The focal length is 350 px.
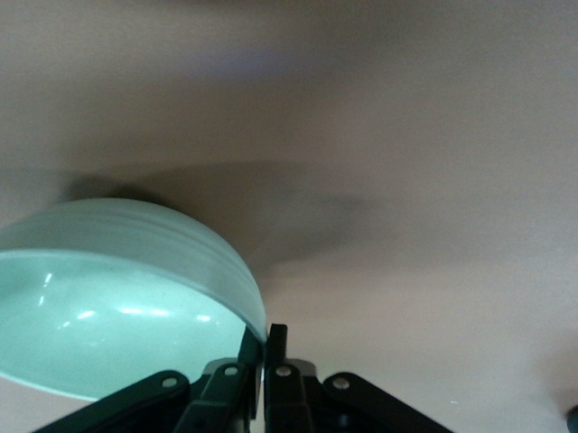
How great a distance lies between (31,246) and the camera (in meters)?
0.104

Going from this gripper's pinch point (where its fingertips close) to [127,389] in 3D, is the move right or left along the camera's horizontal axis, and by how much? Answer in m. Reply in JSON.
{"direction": "left", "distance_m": 0.040}

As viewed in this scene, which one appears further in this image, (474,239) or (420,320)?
(420,320)

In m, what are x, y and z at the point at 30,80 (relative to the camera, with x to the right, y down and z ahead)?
(-0.092, -0.049, 0.123)

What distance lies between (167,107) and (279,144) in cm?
4.5

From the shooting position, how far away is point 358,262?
0.195 metres

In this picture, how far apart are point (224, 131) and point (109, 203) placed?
51mm

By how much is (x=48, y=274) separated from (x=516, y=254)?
0.242 meters

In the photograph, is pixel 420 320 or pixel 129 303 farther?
pixel 420 320

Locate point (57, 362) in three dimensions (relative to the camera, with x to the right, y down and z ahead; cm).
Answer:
(-11.8, 7.3, 17.4)

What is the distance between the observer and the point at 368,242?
18.3 cm

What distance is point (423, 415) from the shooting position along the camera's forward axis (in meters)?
0.096

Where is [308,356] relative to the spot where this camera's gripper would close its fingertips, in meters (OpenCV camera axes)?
(0.024, 0.051, 0.114)

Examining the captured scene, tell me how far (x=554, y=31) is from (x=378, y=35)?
0.185ft

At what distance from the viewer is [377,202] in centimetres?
16.4

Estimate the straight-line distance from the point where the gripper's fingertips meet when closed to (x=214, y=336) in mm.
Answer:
43

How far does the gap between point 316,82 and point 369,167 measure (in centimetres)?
4.4

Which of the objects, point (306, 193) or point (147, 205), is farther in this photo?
point (306, 193)

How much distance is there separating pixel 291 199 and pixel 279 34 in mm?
71

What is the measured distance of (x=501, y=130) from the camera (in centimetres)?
13.7

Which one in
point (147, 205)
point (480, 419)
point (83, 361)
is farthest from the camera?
point (480, 419)

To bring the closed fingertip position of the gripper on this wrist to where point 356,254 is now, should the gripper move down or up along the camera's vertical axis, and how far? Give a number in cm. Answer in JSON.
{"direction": "up", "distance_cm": 4.0}

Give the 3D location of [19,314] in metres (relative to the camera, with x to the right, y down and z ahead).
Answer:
(-0.126, 0.045, 0.160)

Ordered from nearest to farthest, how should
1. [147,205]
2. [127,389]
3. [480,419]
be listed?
[127,389] → [147,205] → [480,419]

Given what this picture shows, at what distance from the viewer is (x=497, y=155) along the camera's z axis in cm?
14.5

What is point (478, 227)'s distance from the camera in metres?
0.175

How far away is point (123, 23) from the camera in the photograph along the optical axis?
11.0cm
